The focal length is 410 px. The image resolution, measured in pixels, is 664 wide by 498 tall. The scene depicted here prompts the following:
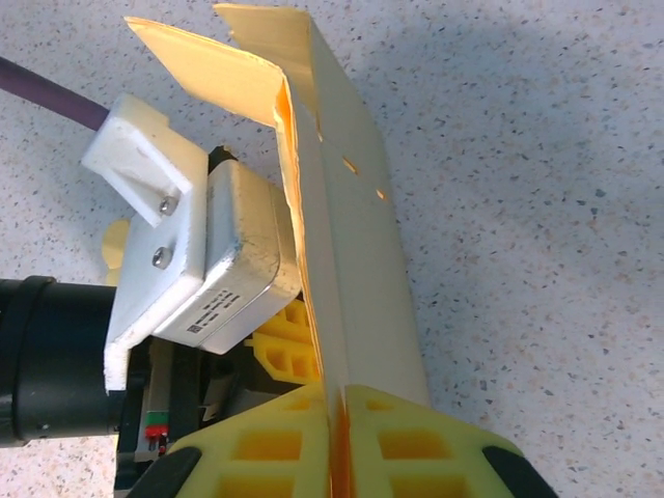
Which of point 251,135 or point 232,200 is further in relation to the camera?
point 251,135

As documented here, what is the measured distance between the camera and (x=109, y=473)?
244 mm

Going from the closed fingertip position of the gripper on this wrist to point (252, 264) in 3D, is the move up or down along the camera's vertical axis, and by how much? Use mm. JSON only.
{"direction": "up", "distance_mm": 32}

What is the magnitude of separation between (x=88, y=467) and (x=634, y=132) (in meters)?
0.35

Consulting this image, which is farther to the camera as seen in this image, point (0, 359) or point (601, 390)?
point (601, 390)

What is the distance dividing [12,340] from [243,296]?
0.08m

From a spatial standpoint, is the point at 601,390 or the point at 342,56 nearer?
the point at 601,390

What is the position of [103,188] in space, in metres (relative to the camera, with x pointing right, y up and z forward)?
(-0.154, 0.043, 0.270)

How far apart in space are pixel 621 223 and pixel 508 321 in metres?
0.07

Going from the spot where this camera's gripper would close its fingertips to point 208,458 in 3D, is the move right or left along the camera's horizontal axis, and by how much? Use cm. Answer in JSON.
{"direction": "left", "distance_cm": 2.0}

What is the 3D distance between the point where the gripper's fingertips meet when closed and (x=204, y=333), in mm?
50

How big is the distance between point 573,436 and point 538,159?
0.426ft

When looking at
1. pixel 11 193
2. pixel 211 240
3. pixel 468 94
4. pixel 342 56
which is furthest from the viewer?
pixel 11 193

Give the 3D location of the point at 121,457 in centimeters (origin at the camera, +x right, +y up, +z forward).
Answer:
(-6.3, -6.0, 11.9)

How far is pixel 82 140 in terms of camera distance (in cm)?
27.9

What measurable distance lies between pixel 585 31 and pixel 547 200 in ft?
0.29

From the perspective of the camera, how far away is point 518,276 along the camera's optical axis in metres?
0.20

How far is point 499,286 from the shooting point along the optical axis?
0.20 meters

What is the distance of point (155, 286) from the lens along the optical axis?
0.11 metres

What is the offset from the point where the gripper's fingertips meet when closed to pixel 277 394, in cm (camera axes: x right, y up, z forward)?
(-2.2, -1.8, 5.8)

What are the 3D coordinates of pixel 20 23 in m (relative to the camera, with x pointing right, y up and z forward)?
(-0.241, 0.177, 0.310)

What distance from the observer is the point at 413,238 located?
21.0 centimetres

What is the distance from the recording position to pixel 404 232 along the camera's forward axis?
8.34 inches

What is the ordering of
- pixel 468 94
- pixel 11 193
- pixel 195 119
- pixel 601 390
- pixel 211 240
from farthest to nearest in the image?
pixel 11 193 → pixel 195 119 → pixel 468 94 → pixel 601 390 → pixel 211 240

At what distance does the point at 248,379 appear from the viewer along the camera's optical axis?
0.480ft

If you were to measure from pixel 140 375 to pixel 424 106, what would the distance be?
0.602 feet

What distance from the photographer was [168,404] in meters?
0.13
